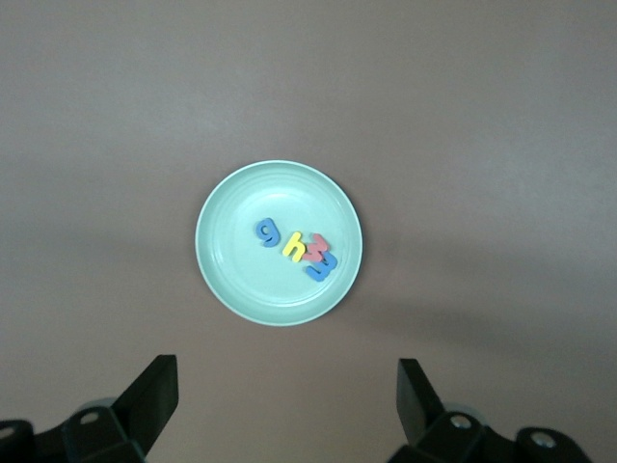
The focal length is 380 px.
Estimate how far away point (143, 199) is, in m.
0.473
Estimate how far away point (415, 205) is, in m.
0.455
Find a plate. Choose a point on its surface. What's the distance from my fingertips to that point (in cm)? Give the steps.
Where the fingertips would meet: at (288, 377), depth: about 16.4 cm
Plate: at (268, 288), depth: about 47.7 cm
Forward = object depth - fingertip depth = 47.7 - 16.4 = 31.3 cm
Right of the fingertips: about -4.4 cm
Down from the fingertips: about 0.5 cm
Total distance = sqrt(forward^2 + right^2 + down^2) = sqrt(31.3^2 + (-4.4)^2 + 0.5^2) = 31.6 cm
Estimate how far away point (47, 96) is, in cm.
46.0
